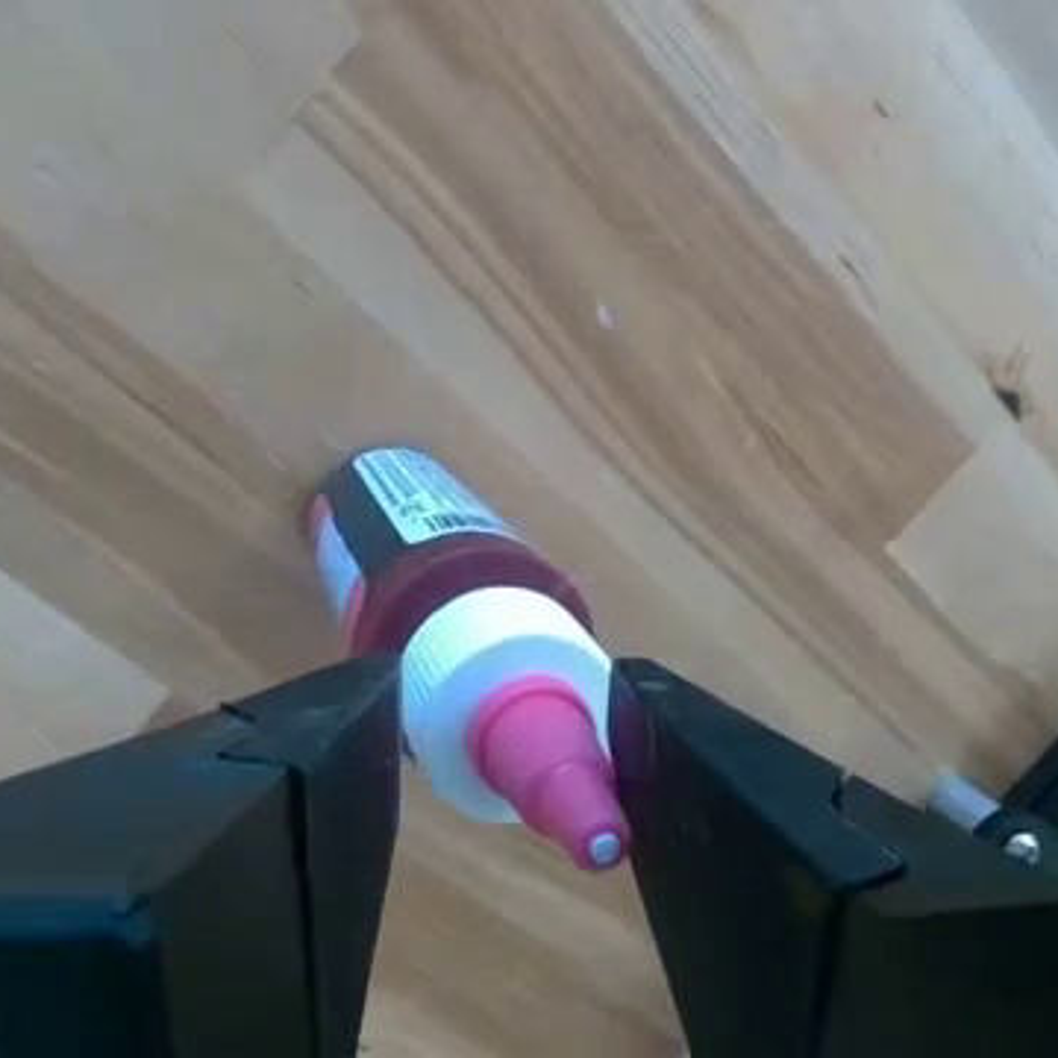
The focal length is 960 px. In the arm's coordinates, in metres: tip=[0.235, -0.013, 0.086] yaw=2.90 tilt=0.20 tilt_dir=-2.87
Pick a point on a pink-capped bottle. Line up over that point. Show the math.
Pink-capped bottle: pixel (454, 636)
Going straight down, the gripper lands at: (519, 690)
Offset right in the image ≈ -0.006 m
Offset up in the image ≈ 0.005 m
Image right, in the arm's axes = (cos(yaw), sin(yaw)) = (cos(2.90), sin(2.90)) = (-0.971, 0.239)
Image up, in the arm's axes = (-sin(yaw), cos(yaw)) = (-0.239, -0.971)
Move = offset right × image right + offset up × image up = -0.006 × (-0.971, 0.239) + 0.005 × (-0.239, -0.971) = (0.005, -0.006) m
New position = tip + move = (0.235, -0.013) + (0.005, -0.006) = (0.240, -0.019) m
Distance to move = √(0.005² + (-0.006)²) = 0.008 m
Already lined up (within 0.02 m)? 0.008 < 0.02, so yes
